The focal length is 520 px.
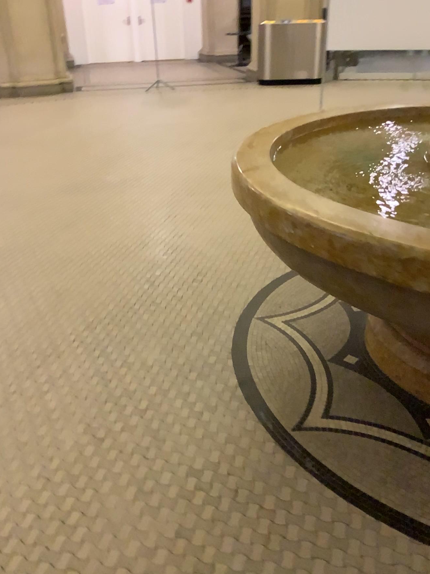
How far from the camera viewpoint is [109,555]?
1.35 meters

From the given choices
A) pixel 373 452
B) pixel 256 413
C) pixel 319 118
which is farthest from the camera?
pixel 319 118

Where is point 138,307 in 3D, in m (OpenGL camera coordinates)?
(-0.36, -0.10, -2.47)

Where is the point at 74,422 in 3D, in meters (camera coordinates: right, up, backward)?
(-0.48, -0.46, -1.78)

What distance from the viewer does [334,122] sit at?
7.58 ft

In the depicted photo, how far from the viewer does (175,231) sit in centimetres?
331

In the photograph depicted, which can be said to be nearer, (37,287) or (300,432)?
(300,432)

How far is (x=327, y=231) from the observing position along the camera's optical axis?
1205mm

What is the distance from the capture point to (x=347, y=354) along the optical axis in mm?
2093

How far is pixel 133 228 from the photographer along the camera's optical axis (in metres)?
3.36

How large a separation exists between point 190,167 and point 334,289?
347 centimetres

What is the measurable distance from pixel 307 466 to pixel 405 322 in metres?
0.61

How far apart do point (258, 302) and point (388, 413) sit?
2.62 ft

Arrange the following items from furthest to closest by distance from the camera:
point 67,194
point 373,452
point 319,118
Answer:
point 67,194
point 319,118
point 373,452

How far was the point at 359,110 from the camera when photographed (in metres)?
2.44

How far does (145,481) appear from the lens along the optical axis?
1.56 meters

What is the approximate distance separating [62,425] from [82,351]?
17.1 inches

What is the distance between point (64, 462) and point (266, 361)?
836 mm

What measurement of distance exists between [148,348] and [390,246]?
1293mm

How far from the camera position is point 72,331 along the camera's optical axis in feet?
7.50

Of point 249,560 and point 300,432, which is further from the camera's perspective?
point 300,432

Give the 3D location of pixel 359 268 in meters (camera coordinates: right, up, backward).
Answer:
(0.33, 0.04, -1.17)

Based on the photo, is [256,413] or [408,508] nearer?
[408,508]
